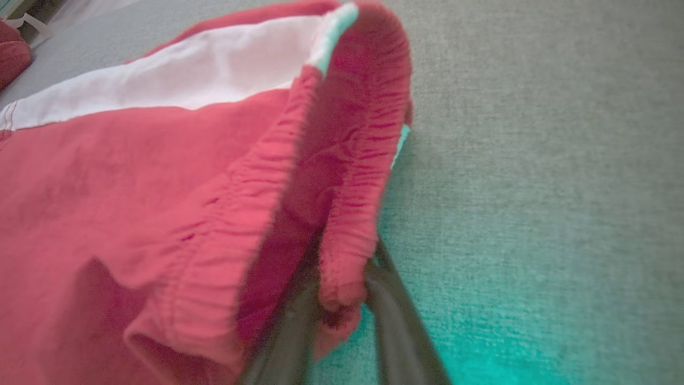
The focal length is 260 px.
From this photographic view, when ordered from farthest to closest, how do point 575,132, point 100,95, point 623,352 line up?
point 100,95
point 575,132
point 623,352

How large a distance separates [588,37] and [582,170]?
0.231ft

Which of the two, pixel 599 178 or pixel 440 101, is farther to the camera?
pixel 440 101

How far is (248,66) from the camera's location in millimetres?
103

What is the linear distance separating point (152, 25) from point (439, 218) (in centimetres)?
29.4

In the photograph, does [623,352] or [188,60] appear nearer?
[623,352]

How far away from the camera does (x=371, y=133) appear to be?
0.296 ft

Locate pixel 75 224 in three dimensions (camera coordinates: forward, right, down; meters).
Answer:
(0.132, -0.139, 0.006)

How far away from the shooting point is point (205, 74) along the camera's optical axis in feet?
0.37

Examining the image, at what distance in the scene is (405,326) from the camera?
0.199 feet

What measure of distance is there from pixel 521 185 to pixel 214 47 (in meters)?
0.13

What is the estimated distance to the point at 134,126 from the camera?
119 millimetres

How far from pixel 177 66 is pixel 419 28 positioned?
0.393ft

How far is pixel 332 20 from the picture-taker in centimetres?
6.9

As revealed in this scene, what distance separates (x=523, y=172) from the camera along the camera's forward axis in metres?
0.10

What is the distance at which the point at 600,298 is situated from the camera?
79 mm

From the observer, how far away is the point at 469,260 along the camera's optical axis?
0.300ft

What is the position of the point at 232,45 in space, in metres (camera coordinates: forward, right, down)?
(0.102, -0.044, -0.067)

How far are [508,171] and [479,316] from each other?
54mm

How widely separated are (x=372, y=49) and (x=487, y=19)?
9.0cm

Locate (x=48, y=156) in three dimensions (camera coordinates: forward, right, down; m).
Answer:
(0.144, -0.170, -0.033)

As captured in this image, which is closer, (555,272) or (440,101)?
(555,272)

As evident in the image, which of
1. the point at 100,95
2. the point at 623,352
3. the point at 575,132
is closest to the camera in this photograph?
the point at 623,352
